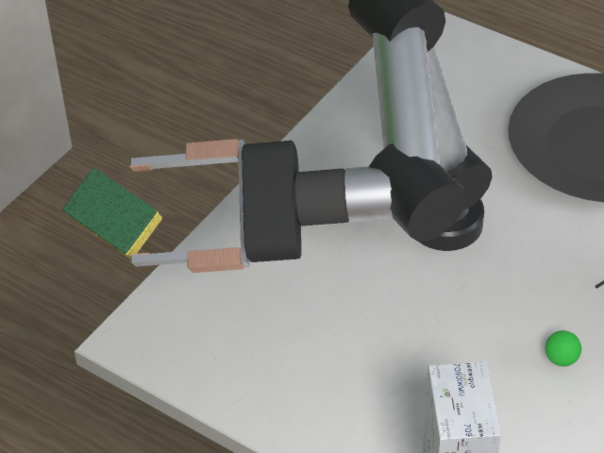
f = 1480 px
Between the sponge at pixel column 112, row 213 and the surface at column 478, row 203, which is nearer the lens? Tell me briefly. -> The sponge at pixel column 112, row 213, by the look of it.
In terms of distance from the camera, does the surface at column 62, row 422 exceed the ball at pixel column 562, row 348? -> yes
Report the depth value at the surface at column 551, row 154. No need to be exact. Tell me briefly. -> Depth: 2.0 m.
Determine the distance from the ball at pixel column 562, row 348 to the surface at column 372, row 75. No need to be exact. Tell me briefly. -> Straight line: 0.6 m.
